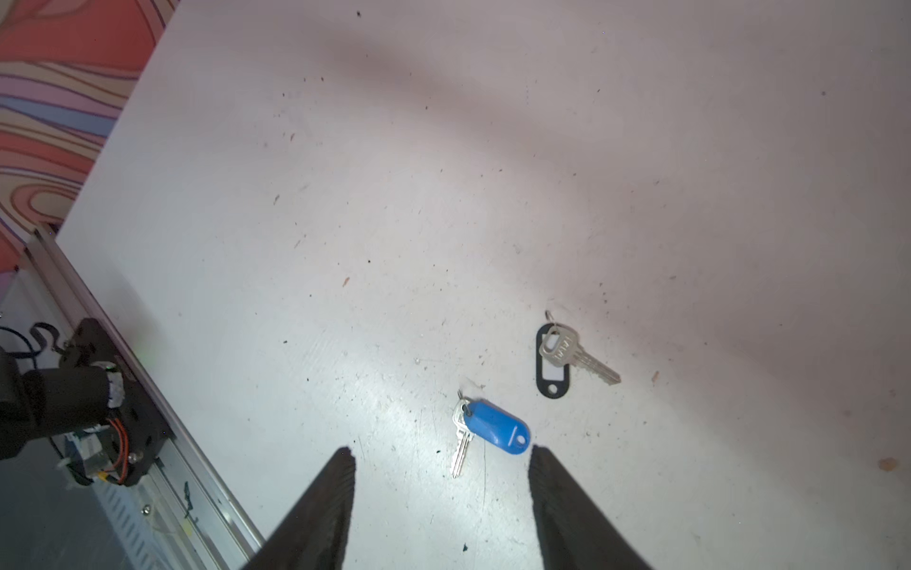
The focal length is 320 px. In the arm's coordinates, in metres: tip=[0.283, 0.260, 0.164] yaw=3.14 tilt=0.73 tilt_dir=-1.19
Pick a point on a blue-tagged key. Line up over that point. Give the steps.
Blue-tagged key: at (491, 424)
Spot straight below the gripper: (498, 397)
Offset right in the image ≈ -0.005 m
Offset up in the image ≈ -0.016 m
Image right, in the arm's axes = (cos(yaw), sin(yaw)) = (cos(3.14), sin(3.14)) = (-1.000, 0.002)
Image up, in the arm's axes = (-sin(yaw), cos(yaw)) = (-0.002, -1.000)
Move = offset right × image right + offset up × image up = -0.005 × (-1.000, 0.002) + (-0.016) × (-0.002, -1.000) = (0.005, 0.016) m
Target = tip + move = (0.283, 0.260) + (0.005, 0.016) = (0.288, 0.276) m
Distance to move = √(0.005² + 0.016²) = 0.017 m
Lined up to begin with (within 0.02 m)? 0.017 < 0.02, so yes
